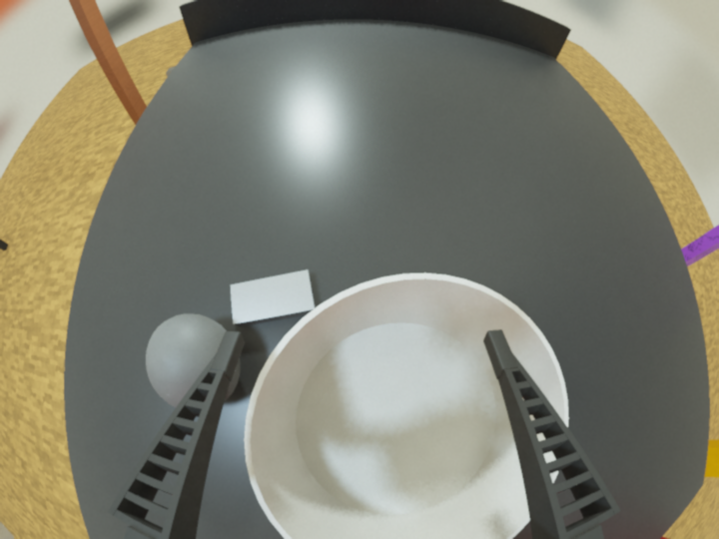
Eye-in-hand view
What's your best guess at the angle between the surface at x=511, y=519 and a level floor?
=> Around 86°.
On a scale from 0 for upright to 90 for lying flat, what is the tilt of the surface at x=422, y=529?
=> Around 10°.
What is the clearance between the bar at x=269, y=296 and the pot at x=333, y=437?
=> Around 0.9 inches.
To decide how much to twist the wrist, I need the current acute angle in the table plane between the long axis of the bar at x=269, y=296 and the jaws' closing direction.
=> Around 13°.
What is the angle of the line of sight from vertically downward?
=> Around 22°.
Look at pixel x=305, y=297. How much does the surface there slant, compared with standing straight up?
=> Around 90°.
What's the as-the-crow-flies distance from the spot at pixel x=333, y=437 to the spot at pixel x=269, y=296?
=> Around 4.4 inches.
